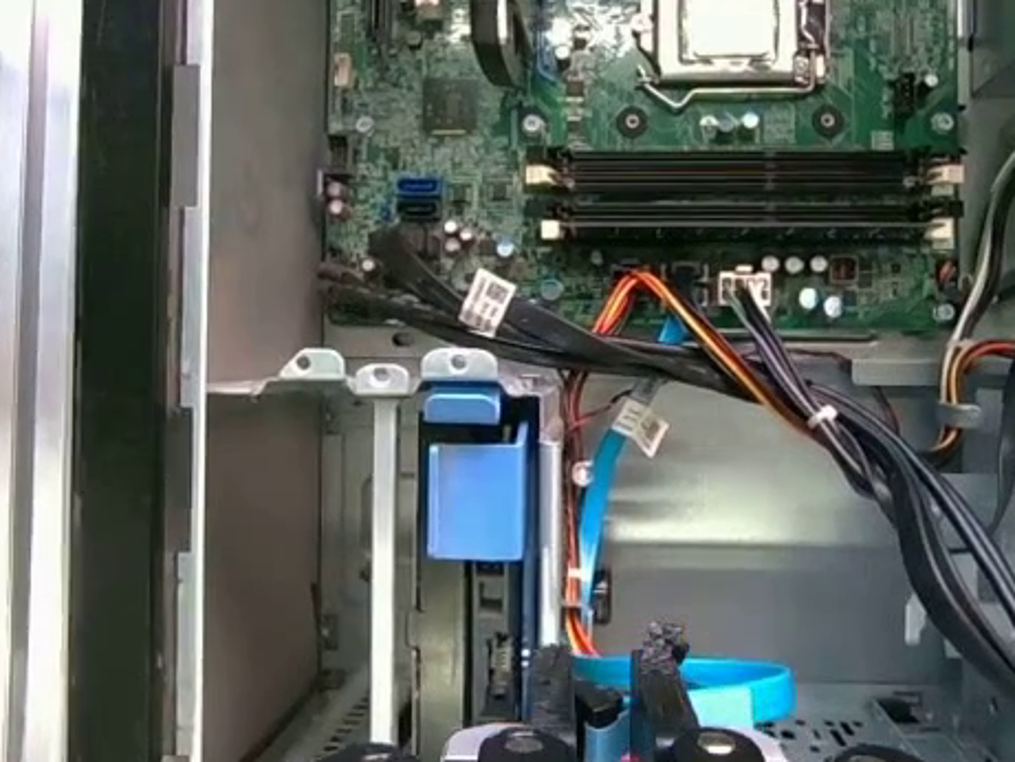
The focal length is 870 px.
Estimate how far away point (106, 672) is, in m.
0.184
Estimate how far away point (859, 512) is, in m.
0.347
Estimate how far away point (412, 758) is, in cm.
10.6
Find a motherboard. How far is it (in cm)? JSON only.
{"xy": [641, 34], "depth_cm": 33.8}
